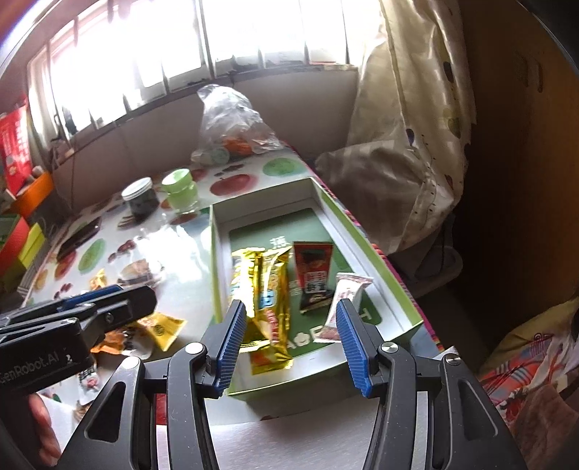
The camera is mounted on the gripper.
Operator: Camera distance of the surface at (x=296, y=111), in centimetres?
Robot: approximately 60 cm
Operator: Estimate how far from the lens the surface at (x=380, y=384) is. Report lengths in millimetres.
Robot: approximately 60 mm
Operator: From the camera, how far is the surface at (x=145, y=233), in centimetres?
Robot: approximately 34 cm
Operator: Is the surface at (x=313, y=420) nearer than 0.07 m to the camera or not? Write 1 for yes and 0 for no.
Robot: 0
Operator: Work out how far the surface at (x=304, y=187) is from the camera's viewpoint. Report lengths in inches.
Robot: approximately 12 in
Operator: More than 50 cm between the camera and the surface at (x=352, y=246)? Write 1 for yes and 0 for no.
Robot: 0
